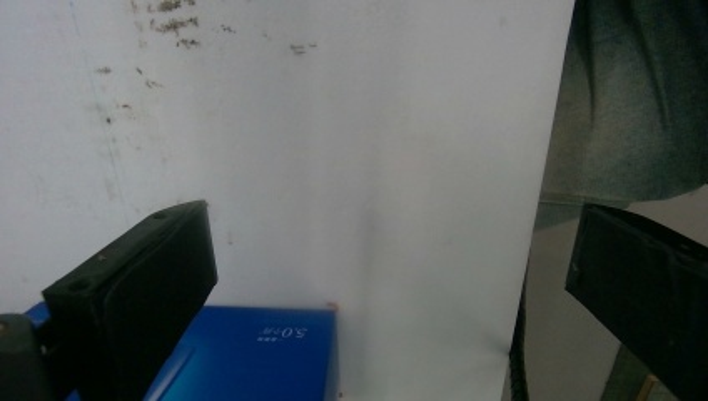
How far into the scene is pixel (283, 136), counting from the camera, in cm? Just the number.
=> 24.2
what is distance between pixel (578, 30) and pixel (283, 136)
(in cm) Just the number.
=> 30.1
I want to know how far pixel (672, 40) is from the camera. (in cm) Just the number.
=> 30.4
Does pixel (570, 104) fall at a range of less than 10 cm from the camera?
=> No.
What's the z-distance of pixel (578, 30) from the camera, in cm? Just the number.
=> 34.0
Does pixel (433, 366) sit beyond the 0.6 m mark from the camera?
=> No.
